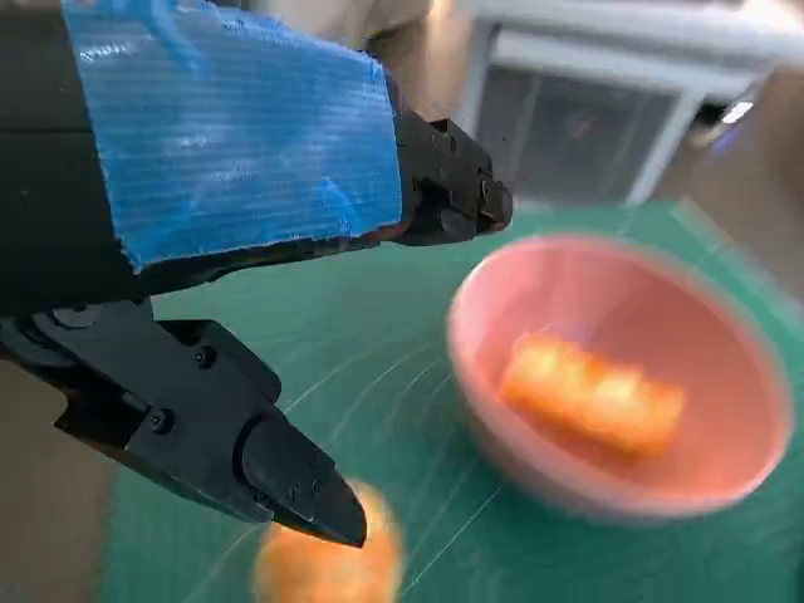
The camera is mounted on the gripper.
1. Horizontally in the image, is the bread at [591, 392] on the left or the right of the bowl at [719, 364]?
left
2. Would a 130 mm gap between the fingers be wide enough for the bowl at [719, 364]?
no
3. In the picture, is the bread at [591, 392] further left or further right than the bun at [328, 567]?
right
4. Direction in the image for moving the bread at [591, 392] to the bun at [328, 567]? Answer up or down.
down
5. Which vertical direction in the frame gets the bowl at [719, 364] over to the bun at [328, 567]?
down
